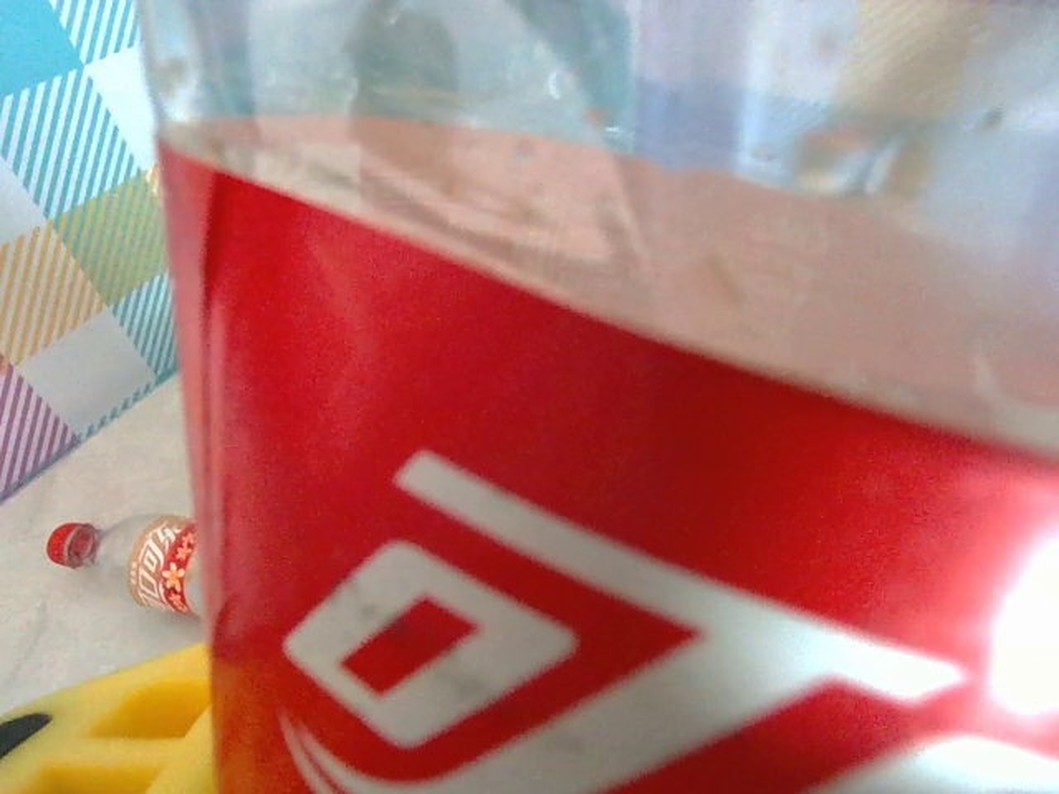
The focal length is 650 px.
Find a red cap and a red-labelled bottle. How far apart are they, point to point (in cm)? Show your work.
Red cap: at (71, 541), depth ≈ 45.1 cm
Red-labelled bottle: at (144, 553), depth ≈ 42.0 cm
Gap across the image ≈ 7.0 cm
Depth gap = 45.1 - 42.0 = 3.1 cm
Total distance = √(gap across the image² + depth gap²) = √(7.0² + 3.1²) = 7.7 cm
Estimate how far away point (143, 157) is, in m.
0.559
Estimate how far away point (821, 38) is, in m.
0.181
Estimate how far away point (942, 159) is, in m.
0.186
